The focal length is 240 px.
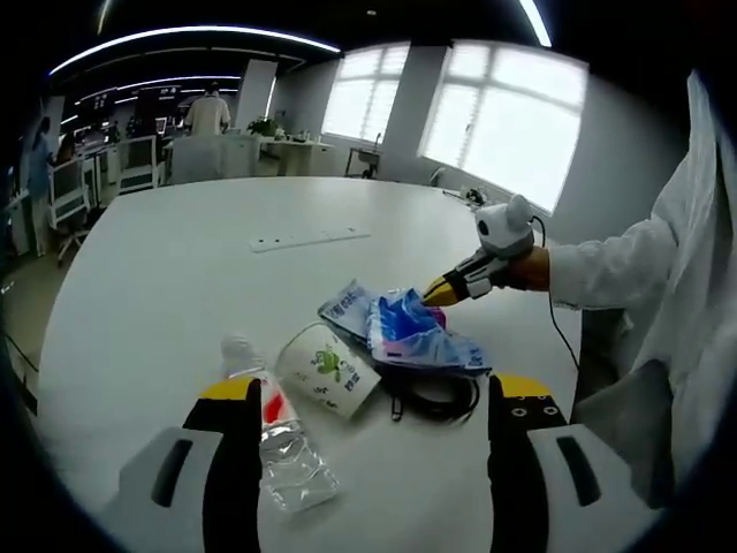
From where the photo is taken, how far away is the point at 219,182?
2.401 feet

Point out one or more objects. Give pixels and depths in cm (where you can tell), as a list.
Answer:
- white paper cup (332, 366): 19.3 cm
- clear water bottle (282, 444)
- white round table (173, 265): 31.1 cm
- blue tissue pack (405, 328): 28.3 cm
- black cable (435, 400)
- white sleeve (622, 259)

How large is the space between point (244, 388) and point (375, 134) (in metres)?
3.808

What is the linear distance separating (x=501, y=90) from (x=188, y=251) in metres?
2.953

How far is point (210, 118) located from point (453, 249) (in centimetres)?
262.9

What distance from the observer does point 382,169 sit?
321.7cm

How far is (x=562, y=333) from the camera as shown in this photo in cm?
42.8

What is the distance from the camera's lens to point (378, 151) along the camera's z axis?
124.53 inches

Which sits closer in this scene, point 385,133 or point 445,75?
point 445,75

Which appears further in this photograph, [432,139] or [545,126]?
[432,139]

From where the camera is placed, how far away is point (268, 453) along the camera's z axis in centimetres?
15.2

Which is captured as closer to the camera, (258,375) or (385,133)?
(258,375)

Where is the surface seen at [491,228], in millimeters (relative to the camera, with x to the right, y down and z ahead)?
(156, -61, 298)

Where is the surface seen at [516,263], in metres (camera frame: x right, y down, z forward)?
(0.195, -0.015, 0.295)

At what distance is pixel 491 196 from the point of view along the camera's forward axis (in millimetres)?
2233

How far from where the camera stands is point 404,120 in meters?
2.748

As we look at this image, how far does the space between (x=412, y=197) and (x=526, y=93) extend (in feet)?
6.766

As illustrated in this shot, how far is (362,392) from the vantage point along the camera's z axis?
0.185 meters
